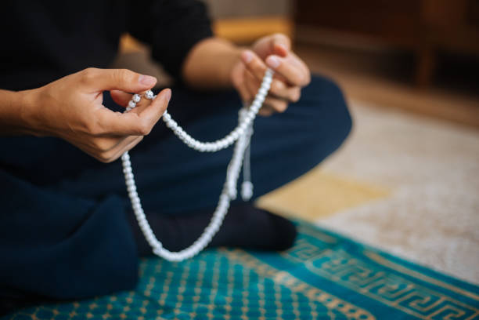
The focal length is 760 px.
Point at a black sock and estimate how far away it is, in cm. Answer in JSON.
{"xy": [230, 232], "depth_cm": 96.3}
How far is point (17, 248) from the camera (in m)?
0.819
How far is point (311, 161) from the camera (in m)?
1.007
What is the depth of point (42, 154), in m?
0.869
